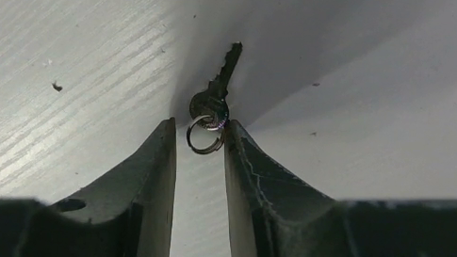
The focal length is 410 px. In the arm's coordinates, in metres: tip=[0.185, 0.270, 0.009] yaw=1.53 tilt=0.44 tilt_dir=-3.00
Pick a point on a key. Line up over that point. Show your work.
Key: at (215, 94)
Spot straight below the gripper: (199, 124)
Error right in the image ~ 0.007 m
Error up in the image ~ 0.012 m
Image right, in the arm's axes = (cos(yaw), sin(yaw)) = (cos(1.53), sin(1.53)) = (0.041, 0.999)
Image up, in the arm's axes = (-sin(yaw), cos(yaw)) = (-0.999, 0.041)
Move = error right * image right + error up * image up = 0.007 * (0.041, 0.999) + 0.012 * (-0.999, 0.041) = (-0.012, 0.007) m
New position = tip + move = (0.185, 0.270) + (-0.012, 0.007) = (0.173, 0.277) m
Distance to move = sqrt((-0.012)**2 + 0.007**2) = 0.014 m
Lined up before the move (within 0.02 m)? 0.014 < 0.02, so yes
